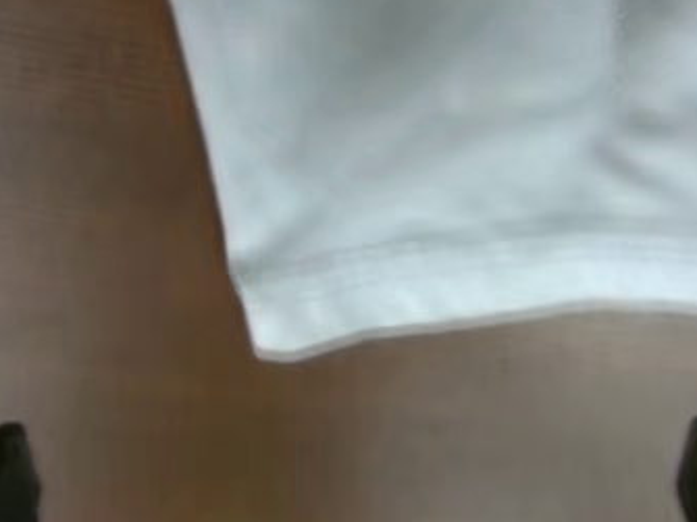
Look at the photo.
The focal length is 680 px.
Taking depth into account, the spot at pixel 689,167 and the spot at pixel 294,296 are 8.1 centimetres apart.
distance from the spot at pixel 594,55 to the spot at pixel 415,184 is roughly 3.8 centimetres
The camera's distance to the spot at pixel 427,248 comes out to 13.4 centimetres.
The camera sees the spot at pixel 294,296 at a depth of 14.2 centimetres.
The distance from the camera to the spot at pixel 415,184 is 12.4 centimetres.
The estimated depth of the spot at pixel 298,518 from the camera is 19.8 centimetres.
